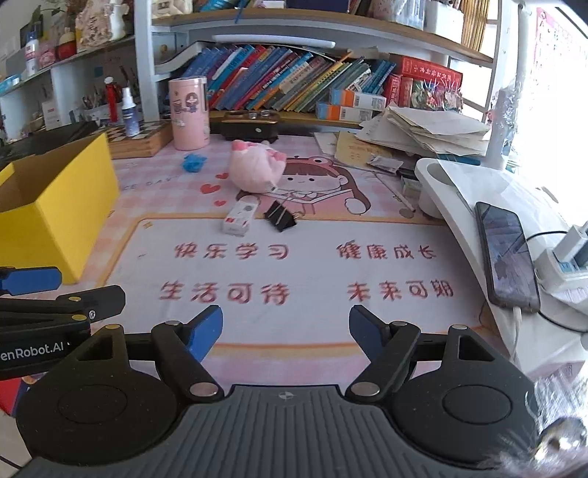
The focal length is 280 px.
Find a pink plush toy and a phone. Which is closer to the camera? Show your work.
Pink plush toy: pixel (257, 170), depth ≈ 37.8 cm
Phone: pixel (509, 254), depth ≈ 24.1 cm
Depths: 24.1 < 37.8
Closer to the camera: phone
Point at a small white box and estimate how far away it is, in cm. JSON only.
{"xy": [240, 218], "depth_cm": 34.7}
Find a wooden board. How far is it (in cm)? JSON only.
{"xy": [142, 142], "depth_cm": 51.6}
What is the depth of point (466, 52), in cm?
48.4
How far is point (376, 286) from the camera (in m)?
0.29
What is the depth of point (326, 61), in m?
0.60
